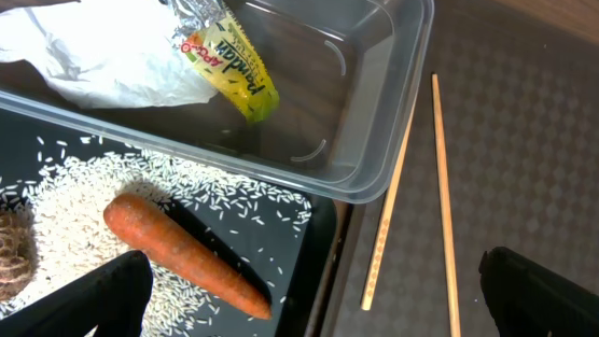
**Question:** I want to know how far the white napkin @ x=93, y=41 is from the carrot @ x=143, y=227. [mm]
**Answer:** 128

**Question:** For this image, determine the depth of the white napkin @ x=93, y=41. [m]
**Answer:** 0.231

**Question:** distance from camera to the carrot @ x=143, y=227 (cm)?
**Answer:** 22.0

